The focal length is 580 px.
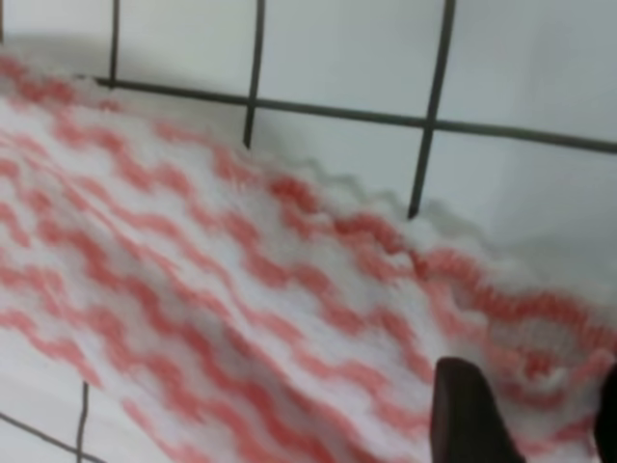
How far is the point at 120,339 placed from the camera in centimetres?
17.5

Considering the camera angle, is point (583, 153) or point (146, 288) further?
point (146, 288)

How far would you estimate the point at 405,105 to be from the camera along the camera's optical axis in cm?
14.0

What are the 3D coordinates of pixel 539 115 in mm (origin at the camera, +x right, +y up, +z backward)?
(52, 29, -128)

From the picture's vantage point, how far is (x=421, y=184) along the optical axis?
0.464 feet

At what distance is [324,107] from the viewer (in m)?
0.148

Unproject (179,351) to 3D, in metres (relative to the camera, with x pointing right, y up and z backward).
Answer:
(-0.034, -0.029, -0.169)

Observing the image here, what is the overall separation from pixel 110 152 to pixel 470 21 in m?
0.100

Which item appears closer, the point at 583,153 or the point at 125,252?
the point at 583,153

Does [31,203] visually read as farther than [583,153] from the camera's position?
Yes

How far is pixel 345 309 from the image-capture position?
0.478 feet

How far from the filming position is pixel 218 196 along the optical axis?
0.514ft

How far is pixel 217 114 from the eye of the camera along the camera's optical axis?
161 millimetres

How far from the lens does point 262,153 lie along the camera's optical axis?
15.7 cm

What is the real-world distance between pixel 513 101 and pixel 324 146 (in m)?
0.046

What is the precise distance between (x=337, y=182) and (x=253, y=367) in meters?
0.056

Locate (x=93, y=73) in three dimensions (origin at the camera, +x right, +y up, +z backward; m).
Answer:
(-0.061, 0.052, -0.177)

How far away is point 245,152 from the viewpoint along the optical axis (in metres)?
0.158

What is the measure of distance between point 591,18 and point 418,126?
1.61 inches

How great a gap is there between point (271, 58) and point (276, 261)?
0.052 m

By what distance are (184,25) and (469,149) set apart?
84mm
